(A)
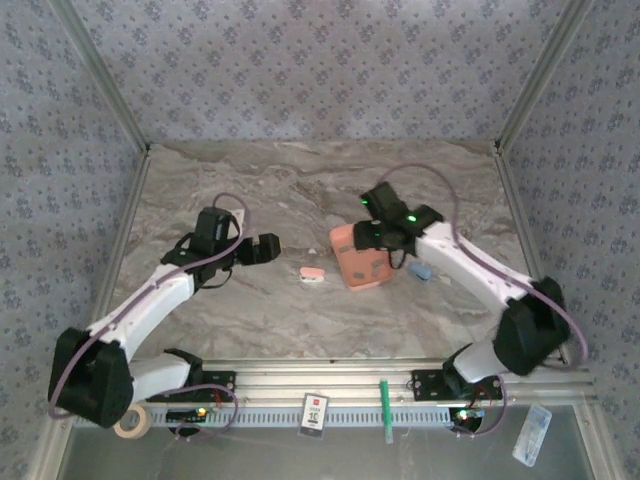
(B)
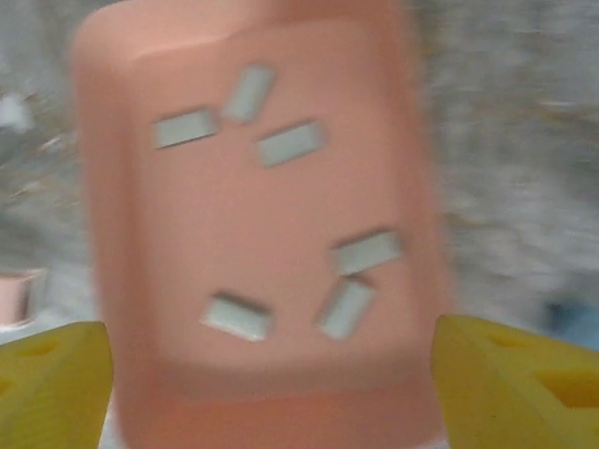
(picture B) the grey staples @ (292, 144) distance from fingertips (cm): 14.2
